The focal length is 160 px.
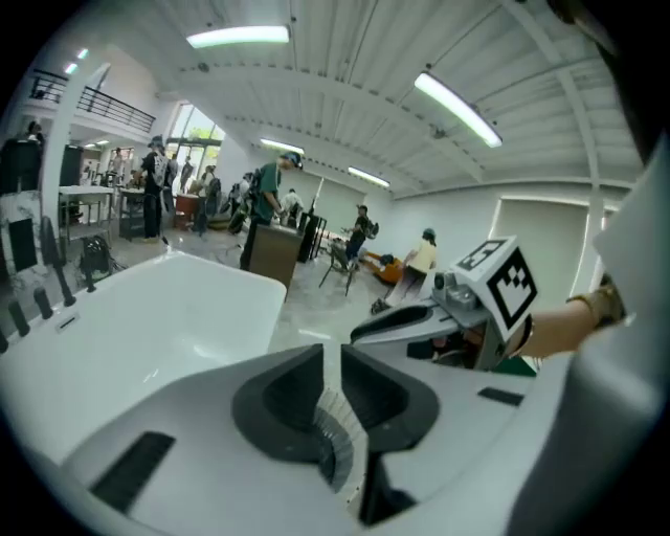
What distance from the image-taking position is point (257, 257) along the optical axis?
1481mm

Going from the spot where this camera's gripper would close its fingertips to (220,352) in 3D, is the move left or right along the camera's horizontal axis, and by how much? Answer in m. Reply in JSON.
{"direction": "left", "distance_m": 0.634}

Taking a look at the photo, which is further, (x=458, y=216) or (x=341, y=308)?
(x=458, y=216)

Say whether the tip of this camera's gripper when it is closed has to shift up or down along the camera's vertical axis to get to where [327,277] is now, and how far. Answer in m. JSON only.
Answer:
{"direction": "down", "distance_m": 0.145}

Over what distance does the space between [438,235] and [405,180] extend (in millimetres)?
1646

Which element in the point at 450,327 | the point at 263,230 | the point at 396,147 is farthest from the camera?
the point at 396,147

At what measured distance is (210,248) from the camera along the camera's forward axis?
2.349 meters

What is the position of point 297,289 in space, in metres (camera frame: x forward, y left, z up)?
(2.093, 0.462, -0.299)

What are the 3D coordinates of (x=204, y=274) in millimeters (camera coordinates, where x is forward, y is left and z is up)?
(737, 706, -41)

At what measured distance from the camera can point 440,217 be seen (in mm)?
3121

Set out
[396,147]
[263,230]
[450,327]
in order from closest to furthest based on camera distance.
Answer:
[450,327] < [263,230] < [396,147]

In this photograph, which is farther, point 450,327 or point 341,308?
point 341,308

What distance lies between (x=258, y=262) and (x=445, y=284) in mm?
1603

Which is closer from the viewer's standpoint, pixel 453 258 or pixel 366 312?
pixel 366 312

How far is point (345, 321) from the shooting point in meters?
1.720

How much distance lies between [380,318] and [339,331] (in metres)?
1.470

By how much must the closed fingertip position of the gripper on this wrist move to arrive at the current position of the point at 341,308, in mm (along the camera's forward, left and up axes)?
(1883, -118, -476)

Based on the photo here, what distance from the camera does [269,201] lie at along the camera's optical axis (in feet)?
5.085

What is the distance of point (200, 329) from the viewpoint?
70.9 centimetres

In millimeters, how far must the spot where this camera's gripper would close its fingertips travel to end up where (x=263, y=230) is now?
1523

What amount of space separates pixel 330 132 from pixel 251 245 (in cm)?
290.8

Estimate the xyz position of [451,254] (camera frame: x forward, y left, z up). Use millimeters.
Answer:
(2683, -2367, 247)

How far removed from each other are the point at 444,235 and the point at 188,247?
15.941 feet

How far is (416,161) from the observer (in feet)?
8.986

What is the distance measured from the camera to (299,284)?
226.9 cm

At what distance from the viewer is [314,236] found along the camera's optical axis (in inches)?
132.59

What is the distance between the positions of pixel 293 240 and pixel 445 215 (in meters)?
3.391
